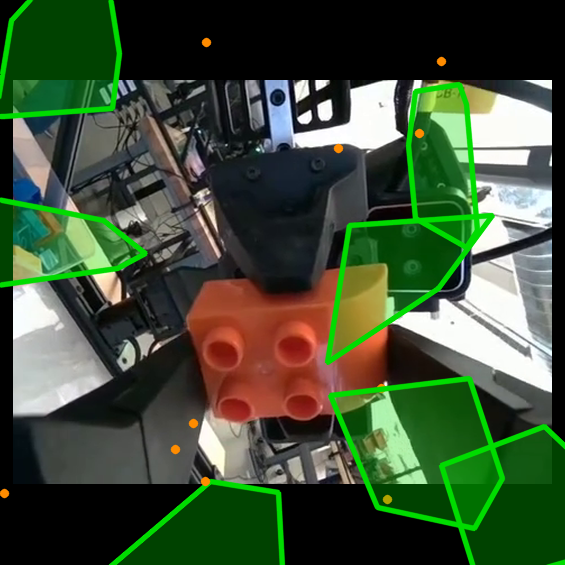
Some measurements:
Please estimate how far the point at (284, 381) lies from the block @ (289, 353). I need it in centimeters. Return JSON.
{"estimate_cm": 1.0}
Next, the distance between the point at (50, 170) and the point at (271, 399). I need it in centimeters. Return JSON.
{"estimate_cm": 46.2}
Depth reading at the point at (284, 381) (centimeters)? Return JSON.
{"estimate_cm": 9.3}
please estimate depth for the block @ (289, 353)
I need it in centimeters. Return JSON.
{"estimate_cm": 8.8}
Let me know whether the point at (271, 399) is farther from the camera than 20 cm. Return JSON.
{"estimate": false}
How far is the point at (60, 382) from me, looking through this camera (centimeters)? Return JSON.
{"estimate_cm": 40.9}
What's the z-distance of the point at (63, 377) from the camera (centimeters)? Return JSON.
{"estimate_cm": 41.7}
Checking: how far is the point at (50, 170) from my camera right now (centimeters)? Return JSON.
{"estimate_cm": 42.2}
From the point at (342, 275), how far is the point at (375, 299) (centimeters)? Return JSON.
{"estimate_cm": 1.1}
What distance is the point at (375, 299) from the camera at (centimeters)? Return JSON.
{"estimate_cm": 9.4}
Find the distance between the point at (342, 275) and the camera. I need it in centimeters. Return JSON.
{"estimate_cm": 10.0}
